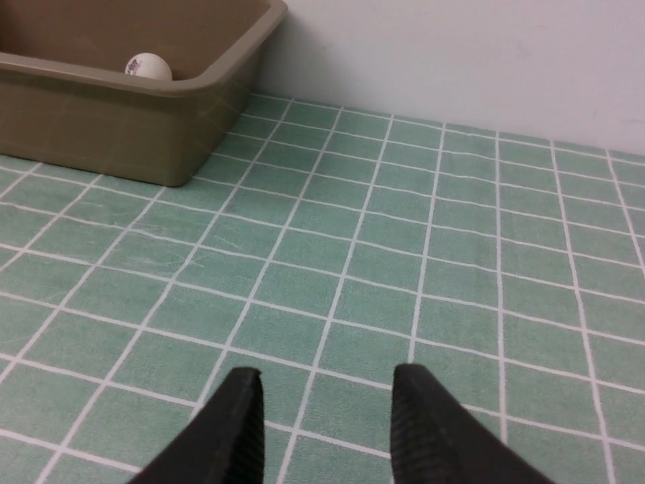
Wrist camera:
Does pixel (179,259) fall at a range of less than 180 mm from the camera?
no
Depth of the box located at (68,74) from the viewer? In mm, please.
roughly 370 mm
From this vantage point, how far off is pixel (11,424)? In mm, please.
roughly 270 mm
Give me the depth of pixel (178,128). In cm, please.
roughly 39.8 cm
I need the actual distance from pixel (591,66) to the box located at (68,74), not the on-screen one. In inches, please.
roughly 16.4 in
